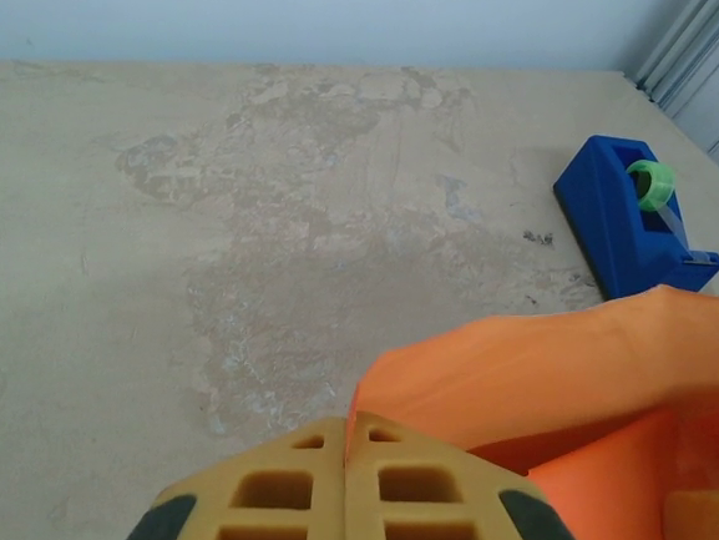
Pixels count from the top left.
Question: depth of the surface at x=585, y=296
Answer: 40.6 centimeters or so.

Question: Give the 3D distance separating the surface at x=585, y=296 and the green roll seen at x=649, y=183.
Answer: Around 10.5 centimeters, point to point.

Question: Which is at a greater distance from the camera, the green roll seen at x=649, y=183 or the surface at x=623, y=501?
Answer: The green roll seen at x=649, y=183 is further.

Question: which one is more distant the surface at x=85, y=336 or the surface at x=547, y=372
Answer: The surface at x=85, y=336.

